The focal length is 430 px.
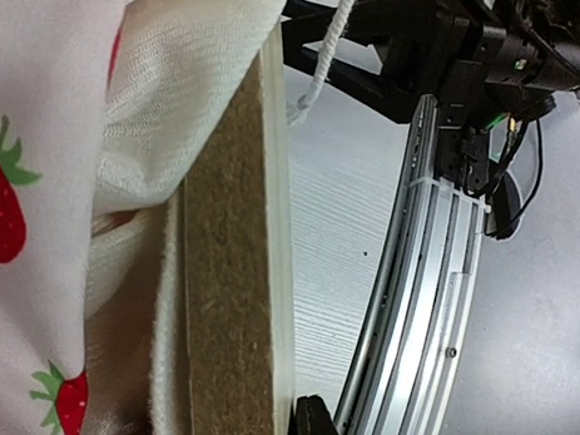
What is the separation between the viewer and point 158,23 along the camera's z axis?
0.195ft

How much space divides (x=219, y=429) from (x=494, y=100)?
45.0 centimetres

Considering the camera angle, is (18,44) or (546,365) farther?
(546,365)

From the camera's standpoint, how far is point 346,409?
0.378 m

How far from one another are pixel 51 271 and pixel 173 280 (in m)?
0.019

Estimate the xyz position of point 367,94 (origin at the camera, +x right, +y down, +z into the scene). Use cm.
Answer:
(3.8, -5.9, 19.8)

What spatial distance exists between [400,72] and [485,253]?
13.25 inches

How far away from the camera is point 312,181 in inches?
16.44

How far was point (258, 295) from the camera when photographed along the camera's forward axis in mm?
62

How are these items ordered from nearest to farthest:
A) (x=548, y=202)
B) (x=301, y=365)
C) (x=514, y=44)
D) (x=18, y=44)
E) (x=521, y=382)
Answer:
(x=18, y=44) → (x=514, y=44) → (x=301, y=365) → (x=521, y=382) → (x=548, y=202)

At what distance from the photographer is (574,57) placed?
19.4 centimetres

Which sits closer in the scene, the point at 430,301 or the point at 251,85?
the point at 251,85

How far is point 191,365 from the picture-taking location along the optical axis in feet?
0.202

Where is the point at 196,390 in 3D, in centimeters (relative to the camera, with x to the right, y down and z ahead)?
(-1.4, 2.7, 6.2)

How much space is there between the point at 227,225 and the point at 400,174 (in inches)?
16.19

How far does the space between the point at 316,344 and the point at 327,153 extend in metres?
0.187

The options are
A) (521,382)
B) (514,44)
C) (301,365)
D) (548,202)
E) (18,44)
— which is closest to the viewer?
(18,44)

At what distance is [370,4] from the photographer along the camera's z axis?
169 mm

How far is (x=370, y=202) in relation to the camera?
43.2cm

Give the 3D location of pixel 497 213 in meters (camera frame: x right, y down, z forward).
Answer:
(0.250, -0.003, 0.472)

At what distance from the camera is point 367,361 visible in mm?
393
